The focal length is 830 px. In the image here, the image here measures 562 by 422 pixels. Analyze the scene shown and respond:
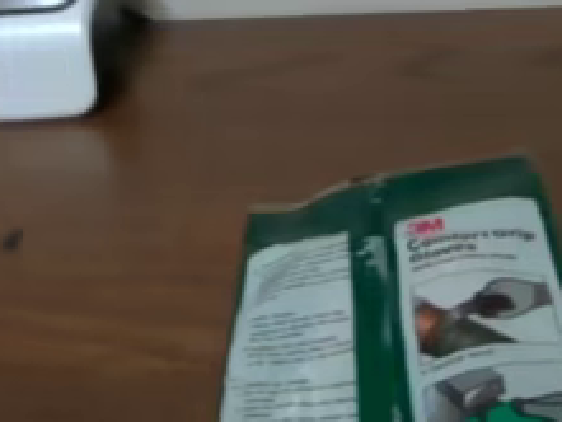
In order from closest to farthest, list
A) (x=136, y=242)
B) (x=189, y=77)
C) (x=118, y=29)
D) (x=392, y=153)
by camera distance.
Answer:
(x=136, y=242), (x=392, y=153), (x=189, y=77), (x=118, y=29)

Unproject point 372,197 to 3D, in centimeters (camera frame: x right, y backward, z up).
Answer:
(4.2, -37.6, 0.7)

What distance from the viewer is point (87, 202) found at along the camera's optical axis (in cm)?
43.6

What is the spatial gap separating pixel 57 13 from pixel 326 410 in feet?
0.991

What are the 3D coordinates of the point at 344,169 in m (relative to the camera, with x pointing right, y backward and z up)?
(0.034, -0.437, 0.023)

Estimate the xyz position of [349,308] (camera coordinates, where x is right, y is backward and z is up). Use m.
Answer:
(0.027, -0.325, -0.037)

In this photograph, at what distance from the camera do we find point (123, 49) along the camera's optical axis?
0.591m

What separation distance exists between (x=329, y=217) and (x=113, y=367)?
11.3cm

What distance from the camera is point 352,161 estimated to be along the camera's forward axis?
444mm

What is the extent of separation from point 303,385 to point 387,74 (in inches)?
10.56

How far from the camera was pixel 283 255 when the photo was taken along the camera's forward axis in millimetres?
363

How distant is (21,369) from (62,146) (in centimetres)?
17.7

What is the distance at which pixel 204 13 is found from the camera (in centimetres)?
61.5

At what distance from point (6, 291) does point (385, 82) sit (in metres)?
0.257

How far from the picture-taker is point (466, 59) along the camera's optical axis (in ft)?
1.729

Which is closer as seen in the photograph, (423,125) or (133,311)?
(133,311)

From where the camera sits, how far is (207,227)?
0.407 meters

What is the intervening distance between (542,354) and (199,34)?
39.9 centimetres

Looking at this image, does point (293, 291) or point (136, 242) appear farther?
point (136, 242)

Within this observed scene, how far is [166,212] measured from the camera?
42.2 cm

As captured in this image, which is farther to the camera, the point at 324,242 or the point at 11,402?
the point at 324,242

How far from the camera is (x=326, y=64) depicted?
53.9 centimetres

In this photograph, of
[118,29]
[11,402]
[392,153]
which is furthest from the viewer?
[118,29]
